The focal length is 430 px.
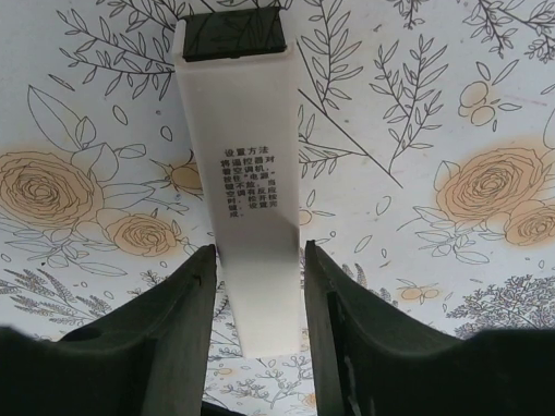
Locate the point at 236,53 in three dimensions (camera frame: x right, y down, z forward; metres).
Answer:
(-0.010, -0.036, 0.098)

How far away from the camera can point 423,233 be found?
190 millimetres

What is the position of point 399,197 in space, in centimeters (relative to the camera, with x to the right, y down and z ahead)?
(4.9, -0.4, 17.2)

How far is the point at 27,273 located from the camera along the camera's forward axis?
18.6 cm

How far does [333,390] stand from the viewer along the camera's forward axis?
0.090 m

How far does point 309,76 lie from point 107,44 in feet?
0.192

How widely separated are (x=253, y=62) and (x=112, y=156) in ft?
0.230

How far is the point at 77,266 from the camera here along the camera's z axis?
185 mm

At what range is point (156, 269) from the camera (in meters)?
0.192

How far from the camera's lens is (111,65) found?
0.121 meters

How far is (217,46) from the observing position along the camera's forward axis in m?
0.100

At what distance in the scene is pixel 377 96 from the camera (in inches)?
5.39

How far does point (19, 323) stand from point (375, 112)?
0.202 m

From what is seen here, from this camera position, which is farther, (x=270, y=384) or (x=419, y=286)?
(x=270, y=384)

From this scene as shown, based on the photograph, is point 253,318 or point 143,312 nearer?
point 143,312

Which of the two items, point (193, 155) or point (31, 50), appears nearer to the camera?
point (31, 50)

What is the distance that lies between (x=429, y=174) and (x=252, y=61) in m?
0.094

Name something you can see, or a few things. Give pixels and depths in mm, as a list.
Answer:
- long white plastic remote control [241,150]: 116 mm
